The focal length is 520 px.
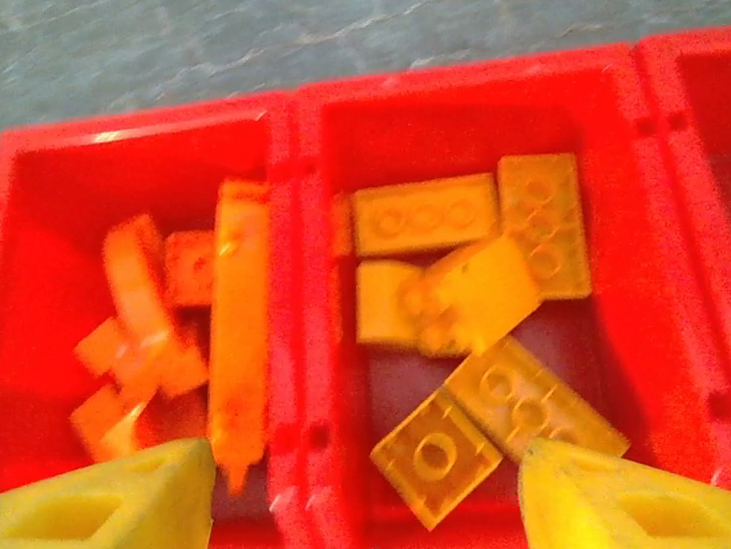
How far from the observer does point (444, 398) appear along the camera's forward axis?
0.184m

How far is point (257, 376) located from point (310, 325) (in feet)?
0.143

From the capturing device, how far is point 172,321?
210mm

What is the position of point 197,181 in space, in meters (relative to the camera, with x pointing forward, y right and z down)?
(0.220, -0.072, -0.040)

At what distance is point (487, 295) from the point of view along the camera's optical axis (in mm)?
191

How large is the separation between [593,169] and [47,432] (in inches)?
9.31

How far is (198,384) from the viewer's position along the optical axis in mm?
214

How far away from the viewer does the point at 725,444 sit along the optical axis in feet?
0.450

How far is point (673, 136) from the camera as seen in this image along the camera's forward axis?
0.534 ft

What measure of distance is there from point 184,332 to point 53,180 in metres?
0.081

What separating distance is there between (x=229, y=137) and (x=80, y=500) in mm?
151

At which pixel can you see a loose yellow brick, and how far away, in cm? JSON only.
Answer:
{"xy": [436, 459], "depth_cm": 18.0}

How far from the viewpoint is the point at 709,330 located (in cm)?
14.6

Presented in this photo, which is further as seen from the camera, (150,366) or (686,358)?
(150,366)

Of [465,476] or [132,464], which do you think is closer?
[132,464]

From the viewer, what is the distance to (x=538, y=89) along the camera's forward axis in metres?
0.183

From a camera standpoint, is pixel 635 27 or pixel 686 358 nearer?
pixel 686 358

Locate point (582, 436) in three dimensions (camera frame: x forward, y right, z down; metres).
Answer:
(0.191, 0.080, 0.060)
